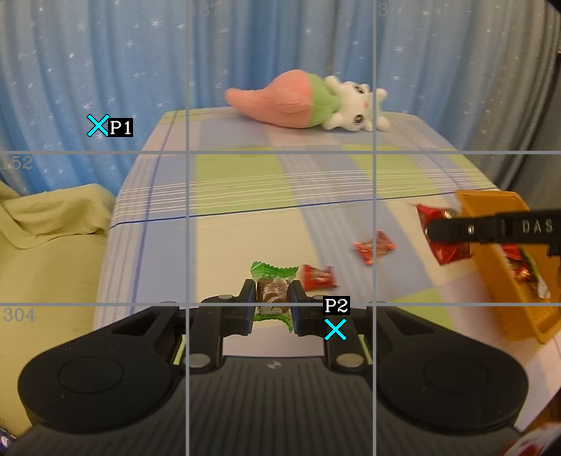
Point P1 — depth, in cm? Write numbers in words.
Sixty-five centimetres.
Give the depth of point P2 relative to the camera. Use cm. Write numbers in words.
Eight centimetres.
